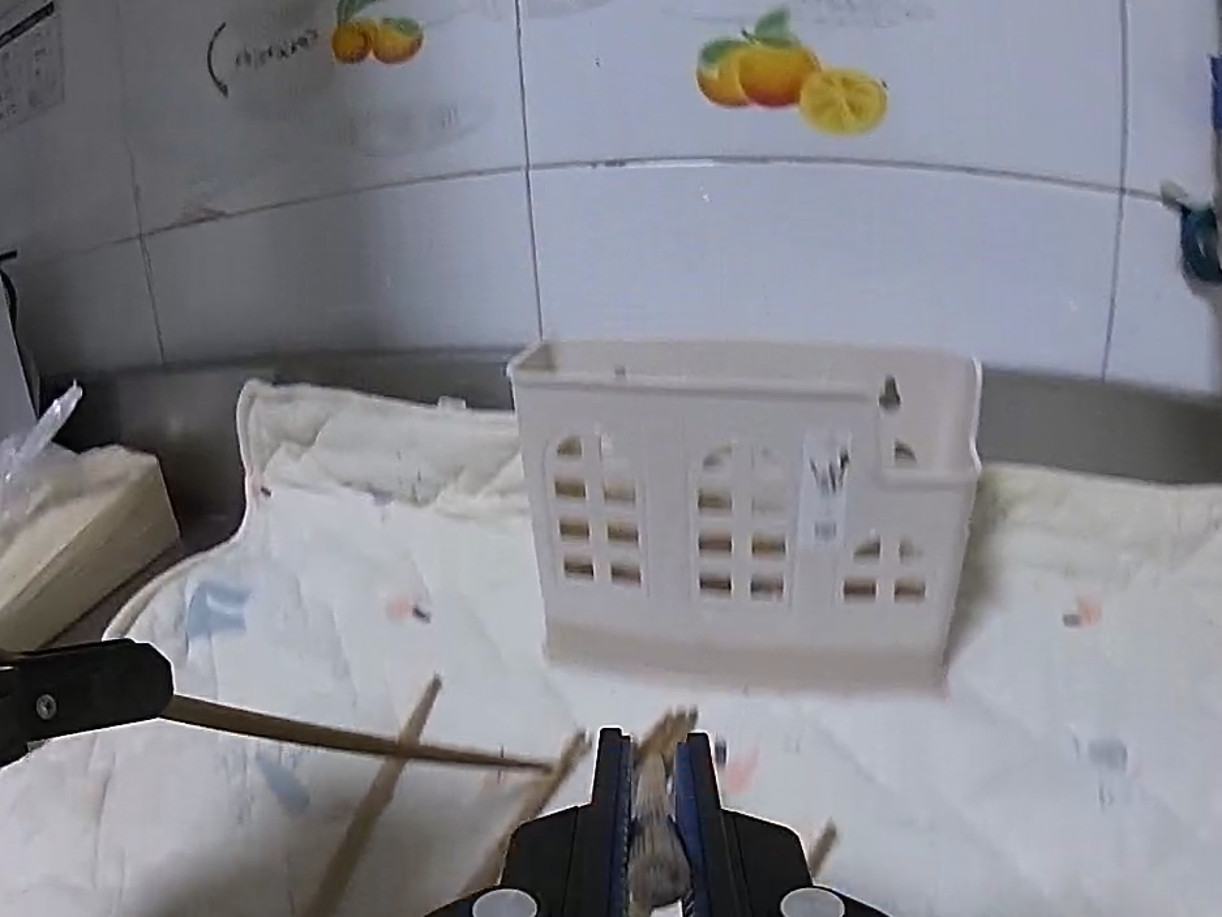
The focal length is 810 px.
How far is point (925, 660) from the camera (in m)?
0.347
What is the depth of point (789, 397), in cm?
29.1
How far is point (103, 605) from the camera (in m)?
0.467
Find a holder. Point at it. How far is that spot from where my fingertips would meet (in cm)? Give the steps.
Where the fingertips would meet: at (648, 776), depth ~ 12.9 cm
Holder: at (744, 530), depth ~ 32.5 cm
Ahead = object depth - fingertip depth = 32.5 - 12.9 = 19.6 cm
Right of the fingertips ~ 4.0 cm
Down from the fingertips ~ -4.6 cm
Straight-line distance = sqrt(ahead**2 + right**2 + down**2) = sqrt(19.6**2 + 4.0**2 + (-4.6)**2) = 20.5 cm
